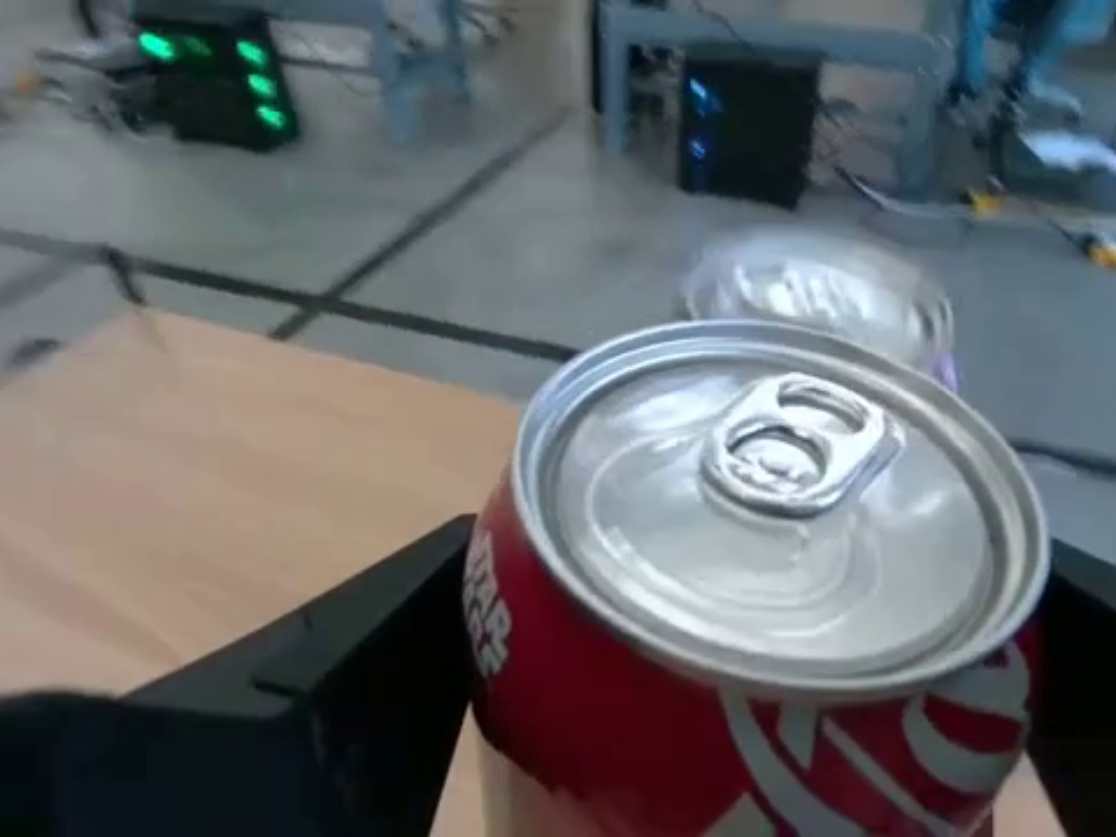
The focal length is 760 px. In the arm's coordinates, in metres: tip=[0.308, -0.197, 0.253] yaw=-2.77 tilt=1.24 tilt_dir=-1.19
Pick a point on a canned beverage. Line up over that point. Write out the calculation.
Canned beverage: pixel (756, 559)
Where the gripper would land: (737, 544)
Error right in the picture ≈ -0.001 m
Error up in the picture ≈ -0.022 m
Picture right, in the arm's axes = (cos(yaw), sin(yaw)) = (cos(-2.77), sin(-2.77)) = (-0.932, -0.363)
Picture up, in the arm's axes = (-sin(yaw), cos(yaw)) = (0.363, -0.932)
Move = error right × picture right + error up × picture up = -0.001 × (-0.932, -0.363) + (-0.022) × (0.363, -0.932) = (-0.007, 0.021) m
New position = tip + move = (0.308, -0.197) + (-0.007, 0.021) = (0.301, -0.176) m
Length of the move = √((-0.007)² + 0.021²) = 0.022 m
Lined up before moving (within 0.02 m)? 0.022 ≥ 0.02, so no
